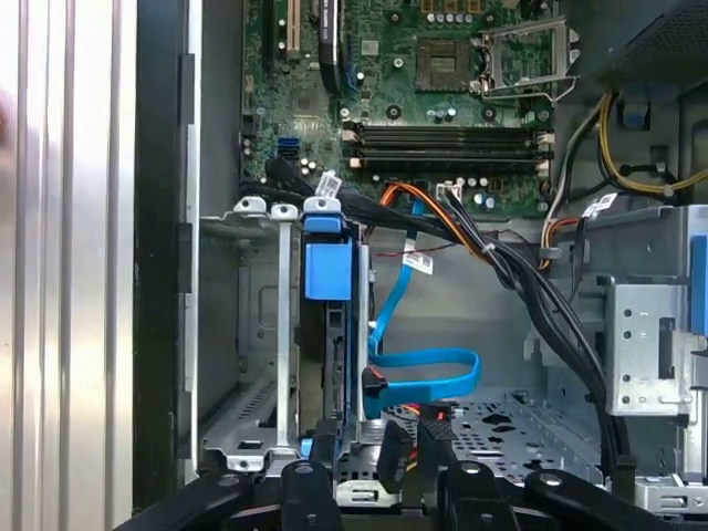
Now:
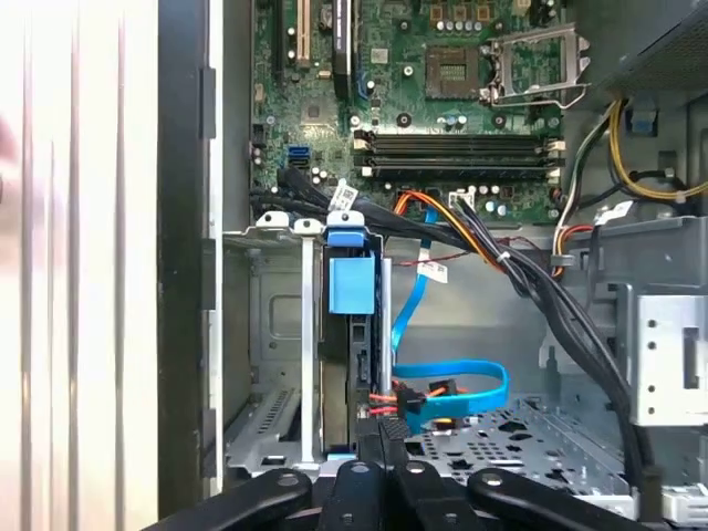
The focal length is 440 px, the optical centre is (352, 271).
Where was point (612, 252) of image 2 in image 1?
[597, 245]
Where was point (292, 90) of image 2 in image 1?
[282, 81]
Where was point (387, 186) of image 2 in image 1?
[375, 177]
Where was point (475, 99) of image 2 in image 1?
[465, 91]
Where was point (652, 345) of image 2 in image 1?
[627, 334]
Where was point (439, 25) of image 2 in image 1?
[430, 17]
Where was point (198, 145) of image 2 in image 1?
[176, 130]
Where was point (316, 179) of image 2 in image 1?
[305, 170]
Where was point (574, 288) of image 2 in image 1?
[560, 280]
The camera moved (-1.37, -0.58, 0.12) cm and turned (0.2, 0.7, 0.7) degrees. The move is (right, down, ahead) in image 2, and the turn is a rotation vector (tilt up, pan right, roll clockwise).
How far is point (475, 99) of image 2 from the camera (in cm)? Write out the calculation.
In image 1: (465, 91)
Lens distortion: small
Corrected for the turn = (465, 91) rotated by (-0.2, -0.7, -0.7) degrees = (457, 92)
Disparity in x = 457 - 475 = -18 px
Pixels from centre = 457 - 352 = 105 px
Depth = (focal length * move right - pixels from centre * move ahead) / disparity = (440 * (-1.37) - 105 * 0.12) / (-18) = (-602.8 - 12.6) / (-18) = -615.4 / (-18) = 34.2 cm
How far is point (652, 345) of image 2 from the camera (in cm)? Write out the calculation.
In image 1: (627, 334)
Lens distortion: small
Corrected for the turn = (627, 334) rotated by (-0.2, -0.7, -0.7) degrees = (620, 332)
Disparity in x = 620 - 652 = -32 px
Pixels from centre = 620 - 352 = 268 px
Depth = (focal length * move right - pixels from centre * move ahead) / disparity = (440 * (-1.37) - 268 * 0.12) / (-32) = (-602.8 - 32.16) / (-32) = -634.96 / (-32) = 19.8 cm
